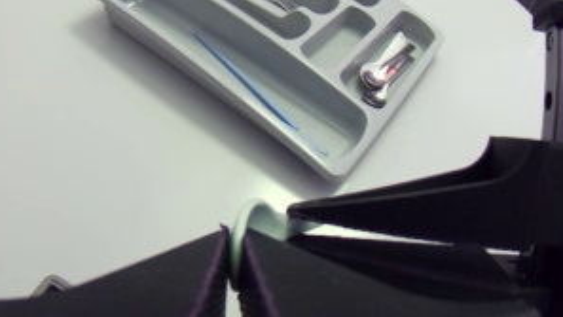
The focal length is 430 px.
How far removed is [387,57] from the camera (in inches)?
20.17

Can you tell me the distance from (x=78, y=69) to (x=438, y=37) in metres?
0.442

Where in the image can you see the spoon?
(260, 219)

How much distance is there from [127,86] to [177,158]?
4.19 inches

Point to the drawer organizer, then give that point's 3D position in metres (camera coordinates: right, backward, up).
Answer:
[141, 25], at (-0.143, -0.411, 0.136)

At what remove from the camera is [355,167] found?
0.423 metres

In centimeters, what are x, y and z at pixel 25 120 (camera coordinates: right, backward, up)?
(-26.2, -38.5, 3.6)

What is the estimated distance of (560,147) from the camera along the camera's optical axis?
0.341ft

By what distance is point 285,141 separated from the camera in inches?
15.31

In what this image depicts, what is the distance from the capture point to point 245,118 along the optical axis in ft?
1.419

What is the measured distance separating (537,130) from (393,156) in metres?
0.240

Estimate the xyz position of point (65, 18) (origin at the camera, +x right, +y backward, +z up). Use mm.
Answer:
(-272, -474, 176)

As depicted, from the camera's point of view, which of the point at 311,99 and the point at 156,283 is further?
the point at 311,99

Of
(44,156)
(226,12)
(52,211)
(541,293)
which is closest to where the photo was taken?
(541,293)

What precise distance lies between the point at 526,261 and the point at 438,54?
18.39 inches

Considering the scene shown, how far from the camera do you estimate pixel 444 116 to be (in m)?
0.483

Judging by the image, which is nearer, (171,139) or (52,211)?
(52,211)

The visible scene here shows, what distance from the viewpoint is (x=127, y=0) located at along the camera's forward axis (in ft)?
1.612

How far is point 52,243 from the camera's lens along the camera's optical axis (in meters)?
0.327
